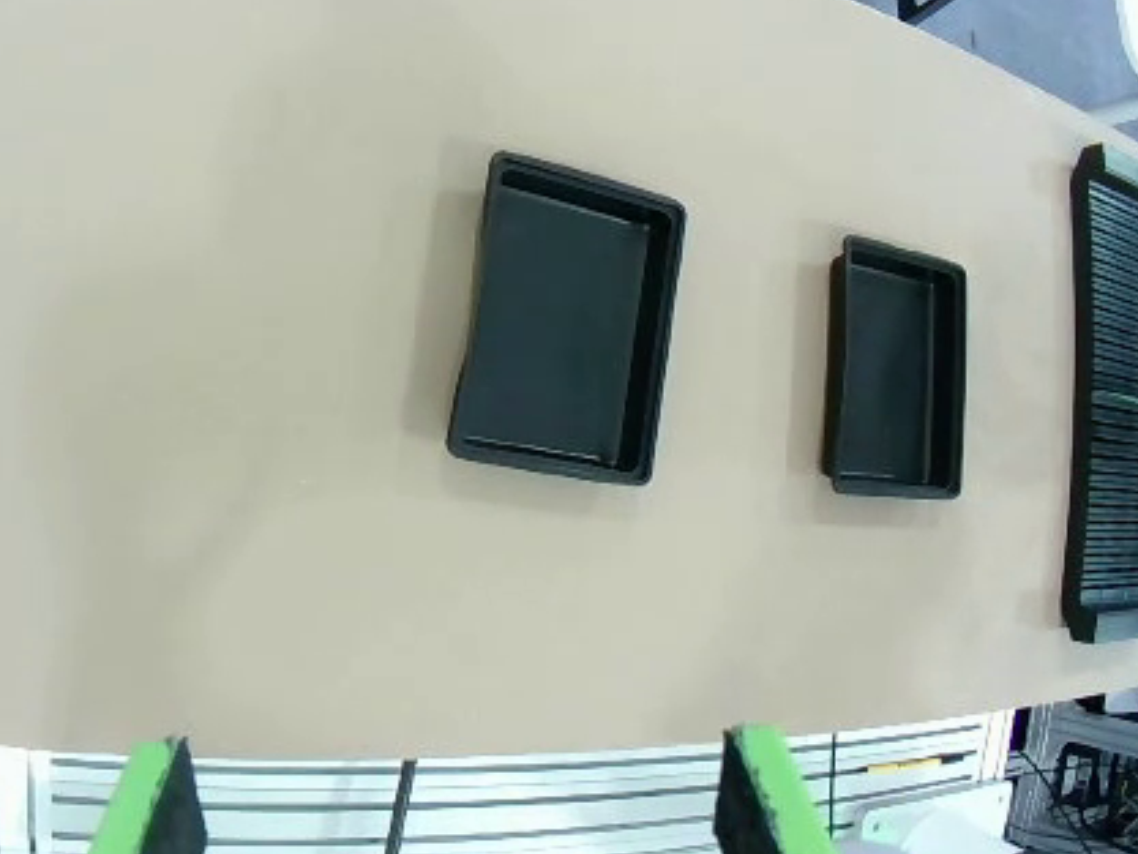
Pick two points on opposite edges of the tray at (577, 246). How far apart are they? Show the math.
Physical span: about 12.6 cm
Edge pixels: (476, 305), (668, 335)
Apparent span = sqrt((668 - 476)^2 + (335 - 305)^2) = 194 px
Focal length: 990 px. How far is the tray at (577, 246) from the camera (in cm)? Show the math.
Depth = focal length * physical span / apparent span = 990 * 12.6 / 194 = 64.3 cm
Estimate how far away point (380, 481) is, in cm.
58.9
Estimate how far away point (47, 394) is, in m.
0.522
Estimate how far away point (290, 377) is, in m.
0.570
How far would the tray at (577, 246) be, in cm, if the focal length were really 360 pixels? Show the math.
Depth = focal length * physical span / apparent span = 360 * 12.6 / 194 = 23.4 cm
